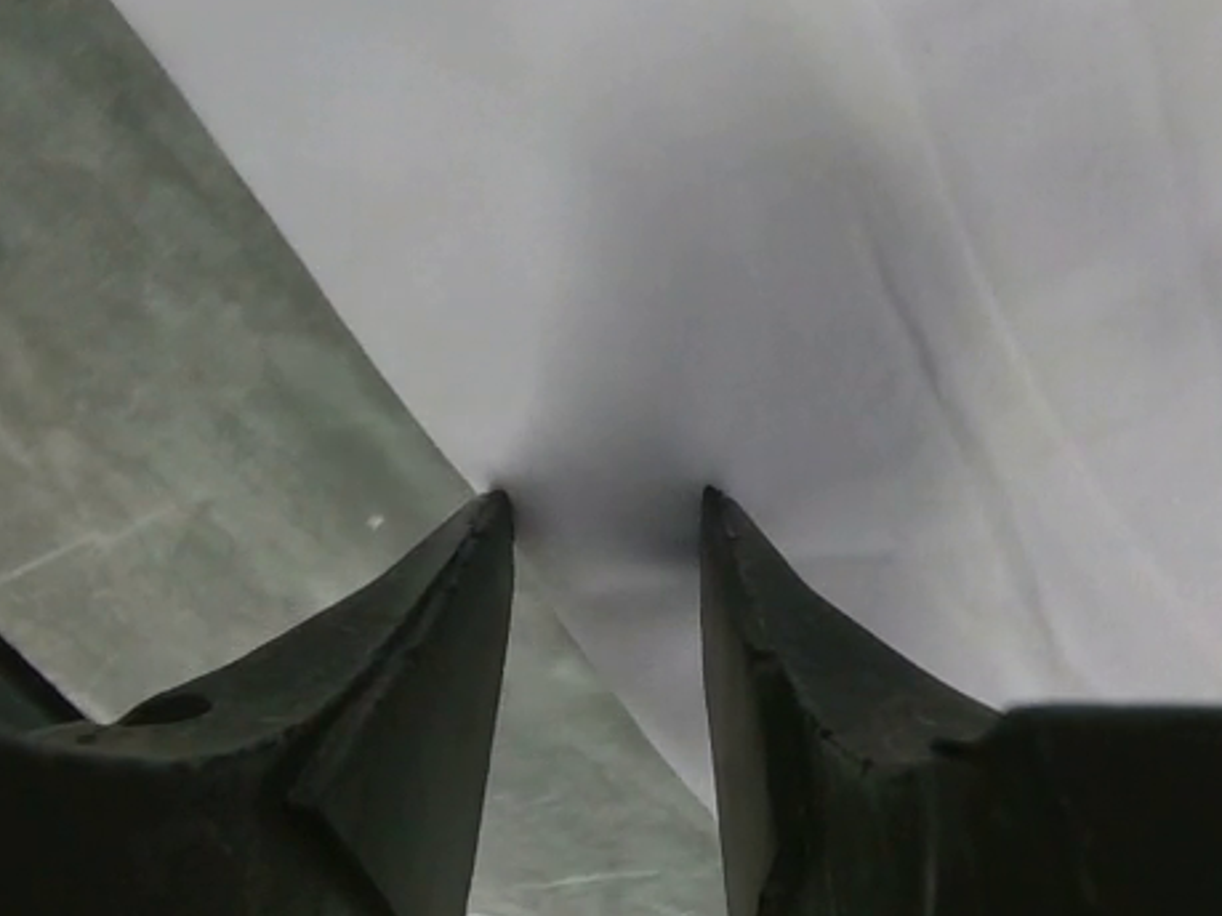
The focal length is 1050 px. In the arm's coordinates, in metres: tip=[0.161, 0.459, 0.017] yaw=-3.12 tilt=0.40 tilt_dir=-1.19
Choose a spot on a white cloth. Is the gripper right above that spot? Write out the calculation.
White cloth: at (927, 153)
Where the gripper would land: (606, 504)
Offset right in the image: about 0.039 m
Offset up in the image: about 0.053 m
Image right, in the arm's axes = (cos(yaw), sin(yaw)) = (cos(-3.12), sin(-3.12)) = (-1.000, -0.022)
Image up, in the arm's axes = (-sin(yaw), cos(yaw)) = (0.022, -1.000)
Move = offset right * image right + offset up * image up = 0.039 * (-1.000, -0.022) + 0.053 * (0.022, -1.000) = (-0.038, -0.054) m
Target = tip + move = (0.161, 0.459) + (-0.038, -0.054) = (0.123, 0.405) m
Length of the move = sqrt((-0.038)^2 + (-0.054)^2) = 0.066 m
Lined up (within 0.02 m)? 0.066 >= 0.02, so no
